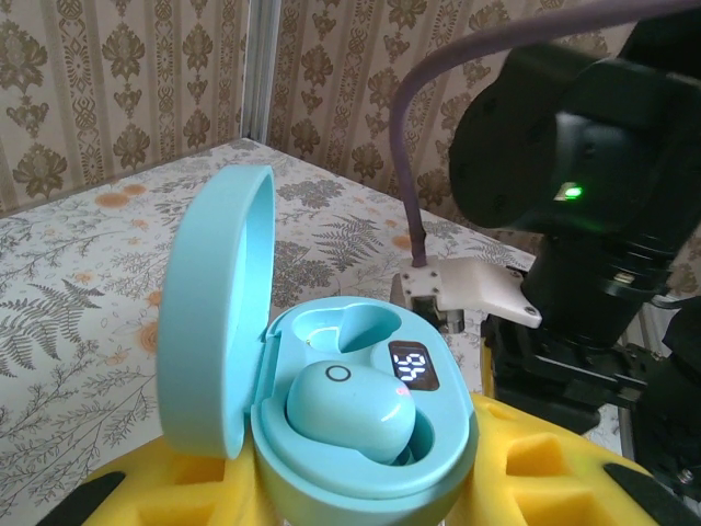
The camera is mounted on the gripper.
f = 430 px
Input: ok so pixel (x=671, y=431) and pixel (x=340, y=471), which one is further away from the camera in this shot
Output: Pixel (x=671, y=431)
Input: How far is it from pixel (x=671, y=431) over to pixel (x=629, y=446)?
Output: About 47 mm
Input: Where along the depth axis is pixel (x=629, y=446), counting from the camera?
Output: About 417 mm
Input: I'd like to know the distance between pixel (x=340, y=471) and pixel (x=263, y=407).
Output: About 18 mm
